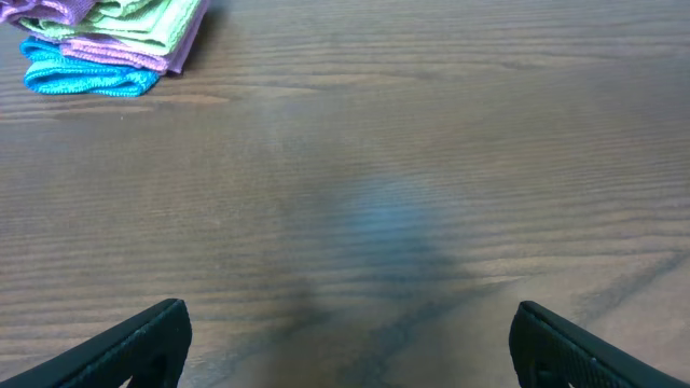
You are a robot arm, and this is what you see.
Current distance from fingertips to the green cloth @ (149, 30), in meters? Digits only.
0.266
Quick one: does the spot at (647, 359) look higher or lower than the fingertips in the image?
lower
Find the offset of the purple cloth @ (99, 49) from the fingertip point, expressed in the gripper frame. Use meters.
left 0.184, up 0.057 and forward 0.207
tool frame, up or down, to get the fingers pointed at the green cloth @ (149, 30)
up
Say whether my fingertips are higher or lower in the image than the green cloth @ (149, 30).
lower
